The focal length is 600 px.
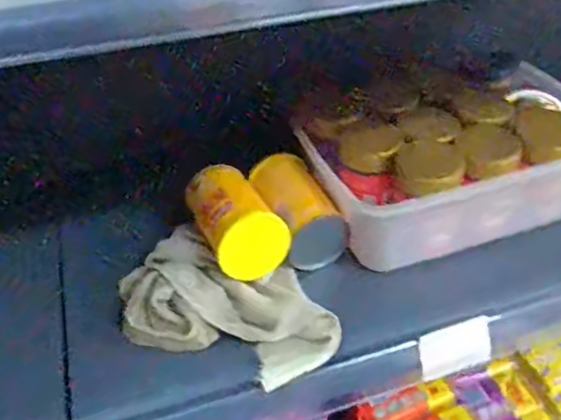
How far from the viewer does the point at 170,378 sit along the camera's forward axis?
53.0 centimetres

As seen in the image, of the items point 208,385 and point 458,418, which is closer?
point 208,385

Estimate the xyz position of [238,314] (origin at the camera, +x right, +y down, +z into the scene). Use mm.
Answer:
(-37, 94, 542)

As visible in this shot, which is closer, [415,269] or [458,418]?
[415,269]

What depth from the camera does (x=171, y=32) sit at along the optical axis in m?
0.28

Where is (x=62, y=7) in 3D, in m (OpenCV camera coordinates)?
(-0.098, -0.092, 0.276)

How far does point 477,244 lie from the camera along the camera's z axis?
631mm

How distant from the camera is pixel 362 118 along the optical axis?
2.067 ft

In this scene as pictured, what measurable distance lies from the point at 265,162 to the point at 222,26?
36.1 centimetres

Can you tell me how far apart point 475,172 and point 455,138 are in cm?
5.4

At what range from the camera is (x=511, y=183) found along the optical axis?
55.8 centimetres

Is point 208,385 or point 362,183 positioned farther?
point 362,183

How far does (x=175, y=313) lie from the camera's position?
529 mm

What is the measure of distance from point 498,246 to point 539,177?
0.370 feet

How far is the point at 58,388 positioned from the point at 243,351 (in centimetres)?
15.4

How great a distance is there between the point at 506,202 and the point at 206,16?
0.40 metres

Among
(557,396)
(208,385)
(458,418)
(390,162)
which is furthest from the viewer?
(557,396)

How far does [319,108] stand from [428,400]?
14.58 inches

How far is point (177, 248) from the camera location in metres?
0.59

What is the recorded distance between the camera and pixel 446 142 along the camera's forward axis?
0.60m

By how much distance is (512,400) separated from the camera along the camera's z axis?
0.79 meters

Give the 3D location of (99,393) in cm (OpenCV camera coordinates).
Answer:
(-15.1, 15.4, 50.9)

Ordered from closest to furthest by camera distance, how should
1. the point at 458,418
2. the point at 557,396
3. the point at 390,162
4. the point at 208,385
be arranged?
1. the point at 208,385
2. the point at 390,162
3. the point at 458,418
4. the point at 557,396
